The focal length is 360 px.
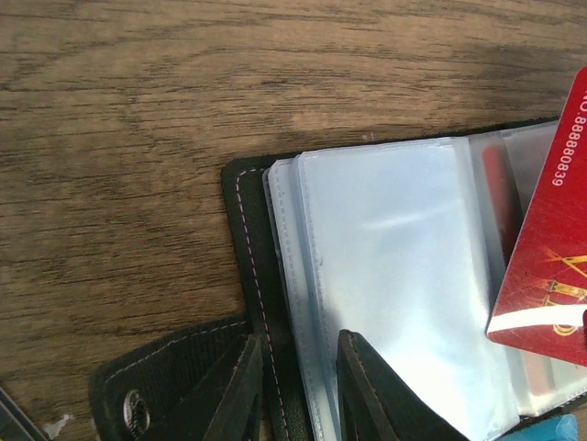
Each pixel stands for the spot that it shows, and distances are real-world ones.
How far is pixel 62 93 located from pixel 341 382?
0.329ft

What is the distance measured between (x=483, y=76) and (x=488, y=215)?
0.055 m

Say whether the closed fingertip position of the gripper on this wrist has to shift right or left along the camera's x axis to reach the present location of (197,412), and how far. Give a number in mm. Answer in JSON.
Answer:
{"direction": "left", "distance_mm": 16}

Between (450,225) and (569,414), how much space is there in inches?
3.52

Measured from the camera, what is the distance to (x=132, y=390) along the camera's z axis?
0.088m

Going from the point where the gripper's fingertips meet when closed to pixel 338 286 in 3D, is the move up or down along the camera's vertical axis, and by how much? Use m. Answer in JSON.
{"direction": "up", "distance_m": 0.018}

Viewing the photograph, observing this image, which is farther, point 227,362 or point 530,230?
point 530,230

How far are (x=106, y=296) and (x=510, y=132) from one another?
5.15 inches

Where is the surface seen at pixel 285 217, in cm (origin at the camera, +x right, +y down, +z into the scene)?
(-0.3, -0.2, 9.5)

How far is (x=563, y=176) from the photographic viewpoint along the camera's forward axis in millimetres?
101

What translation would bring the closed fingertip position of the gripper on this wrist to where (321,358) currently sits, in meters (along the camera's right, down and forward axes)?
(0.006, 0.001, 0.001)

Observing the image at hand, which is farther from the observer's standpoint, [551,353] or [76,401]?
[551,353]

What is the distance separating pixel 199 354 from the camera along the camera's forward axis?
94 millimetres

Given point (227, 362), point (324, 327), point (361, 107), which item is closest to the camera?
point (227, 362)

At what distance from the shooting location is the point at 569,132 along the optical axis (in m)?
0.101

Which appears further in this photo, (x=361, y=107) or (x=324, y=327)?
(x=361, y=107)

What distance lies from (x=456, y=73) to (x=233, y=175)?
0.296 feet

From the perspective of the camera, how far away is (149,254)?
0.304ft

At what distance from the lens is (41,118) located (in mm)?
87

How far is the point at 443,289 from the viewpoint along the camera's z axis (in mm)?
107

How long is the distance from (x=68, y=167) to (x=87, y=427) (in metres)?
0.063

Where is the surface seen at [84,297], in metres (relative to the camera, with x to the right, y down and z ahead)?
(-0.052, 0.018, 0.087)

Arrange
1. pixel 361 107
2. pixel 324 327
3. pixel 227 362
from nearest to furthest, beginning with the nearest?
pixel 227 362 < pixel 324 327 < pixel 361 107

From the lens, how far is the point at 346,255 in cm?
9.7

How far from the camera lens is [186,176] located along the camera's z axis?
0.318 ft

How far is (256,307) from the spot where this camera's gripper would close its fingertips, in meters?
0.017

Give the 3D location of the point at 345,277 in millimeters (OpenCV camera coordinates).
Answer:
(13, 15, 97)
